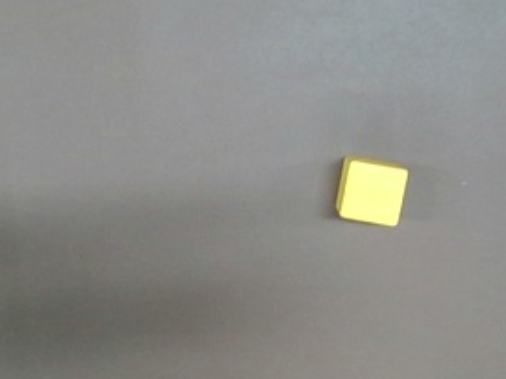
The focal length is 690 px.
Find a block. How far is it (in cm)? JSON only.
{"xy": [372, 190], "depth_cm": 59.2}
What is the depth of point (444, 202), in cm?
63.9
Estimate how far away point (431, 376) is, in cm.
66.5
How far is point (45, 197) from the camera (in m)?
0.633
